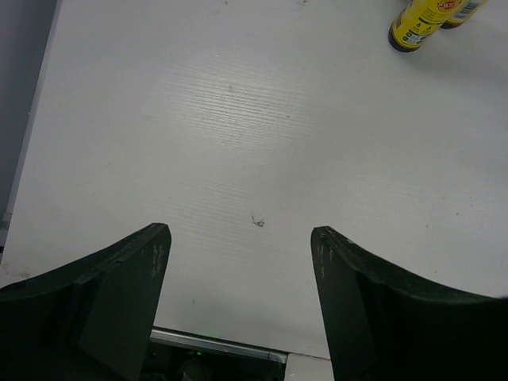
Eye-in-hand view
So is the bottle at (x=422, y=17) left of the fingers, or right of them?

Right.

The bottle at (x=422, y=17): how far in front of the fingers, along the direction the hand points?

256 millimeters.

